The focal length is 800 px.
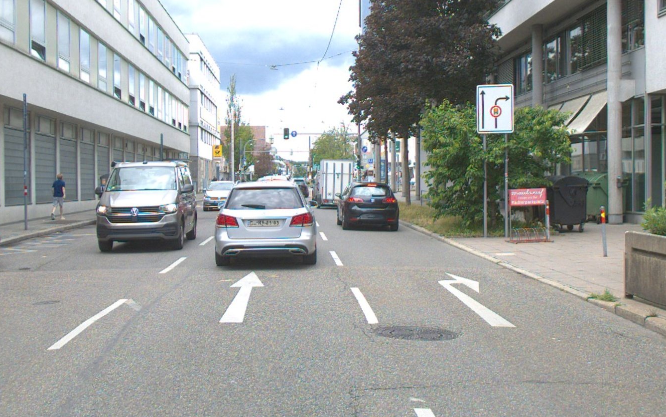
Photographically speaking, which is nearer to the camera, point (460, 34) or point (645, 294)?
point (645, 294)

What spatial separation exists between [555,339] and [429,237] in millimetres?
14314

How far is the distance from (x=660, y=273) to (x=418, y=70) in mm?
18382

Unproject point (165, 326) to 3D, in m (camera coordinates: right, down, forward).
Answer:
(-1.75, 1.18, 8.43)

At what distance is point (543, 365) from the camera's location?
687 centimetres

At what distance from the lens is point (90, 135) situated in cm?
4002

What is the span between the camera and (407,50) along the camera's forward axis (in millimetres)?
29537

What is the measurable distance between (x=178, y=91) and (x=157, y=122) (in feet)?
33.5

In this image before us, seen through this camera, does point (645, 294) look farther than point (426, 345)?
Yes

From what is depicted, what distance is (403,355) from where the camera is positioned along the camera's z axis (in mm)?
7123

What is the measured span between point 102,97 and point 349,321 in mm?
32316

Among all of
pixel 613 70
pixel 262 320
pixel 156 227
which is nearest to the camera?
pixel 262 320

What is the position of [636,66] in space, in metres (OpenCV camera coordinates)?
(8.95, -3.99, 23.89)

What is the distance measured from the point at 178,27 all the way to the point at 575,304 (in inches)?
2270

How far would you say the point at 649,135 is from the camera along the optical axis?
2324 cm

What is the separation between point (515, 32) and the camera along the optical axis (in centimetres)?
3296

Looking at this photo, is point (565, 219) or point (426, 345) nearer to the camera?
point (426, 345)

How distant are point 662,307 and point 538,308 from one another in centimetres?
140

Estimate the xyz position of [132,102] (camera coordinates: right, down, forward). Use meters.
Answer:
(-11.85, -5.97, 46.95)

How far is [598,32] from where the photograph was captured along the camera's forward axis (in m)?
26.8

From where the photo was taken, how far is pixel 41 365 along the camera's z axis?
265 inches

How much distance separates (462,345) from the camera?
25.0 feet

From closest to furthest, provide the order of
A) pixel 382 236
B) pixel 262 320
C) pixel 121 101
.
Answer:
pixel 262 320 → pixel 382 236 → pixel 121 101
